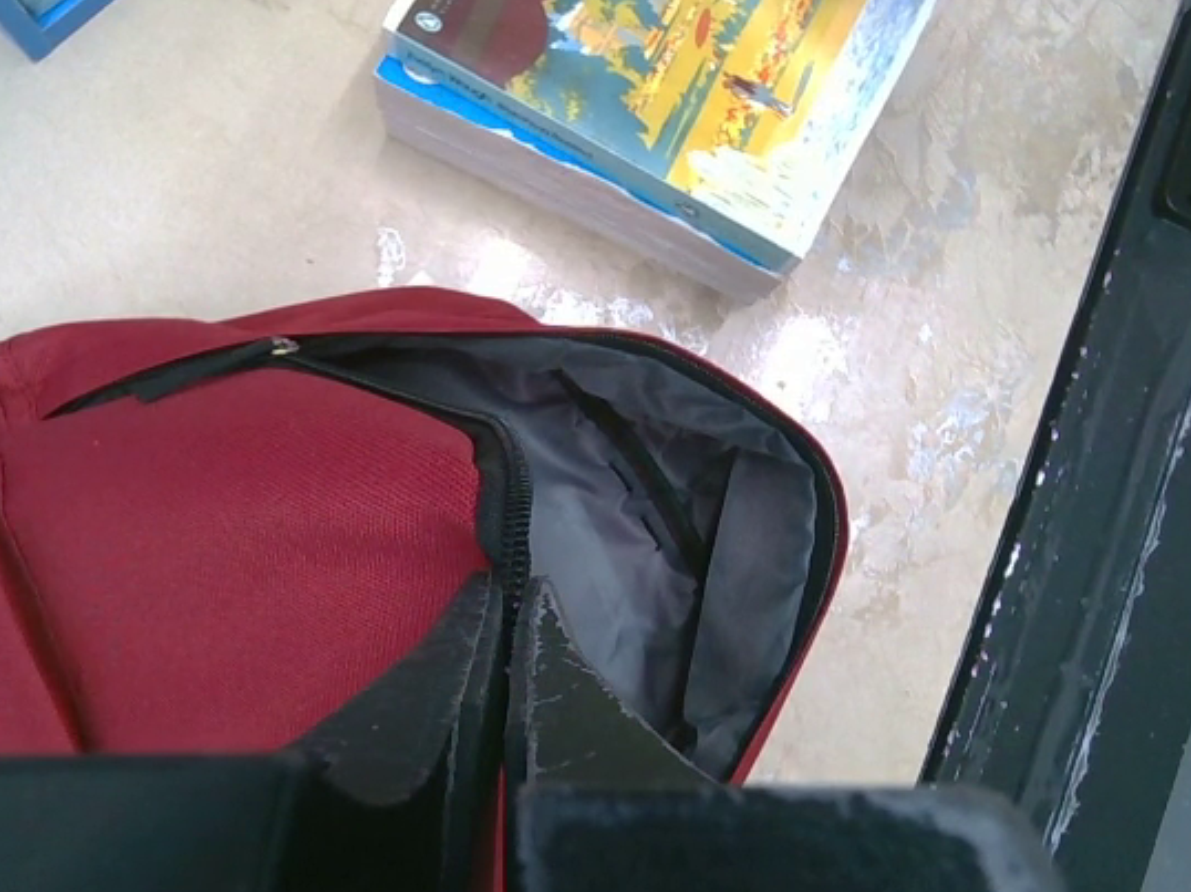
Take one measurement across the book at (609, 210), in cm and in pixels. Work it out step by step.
Actual span ≈ 19.6 cm
Endpoints: (376, 88), (766, 293)
Apparent span = √((766 - 376)² + (293 - 88)²) = 441 px
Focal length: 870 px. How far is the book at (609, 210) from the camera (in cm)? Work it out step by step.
Distance = focal length · actual span / apparent span = 870 · 19.6 / 441 = 38.7 cm
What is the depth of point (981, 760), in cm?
40.4
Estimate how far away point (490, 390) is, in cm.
37.3
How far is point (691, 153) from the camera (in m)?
0.355
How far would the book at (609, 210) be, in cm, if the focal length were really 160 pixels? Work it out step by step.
Distance = focal length · actual span / apparent span = 160 · 19.6 / 441 = 7.1 cm
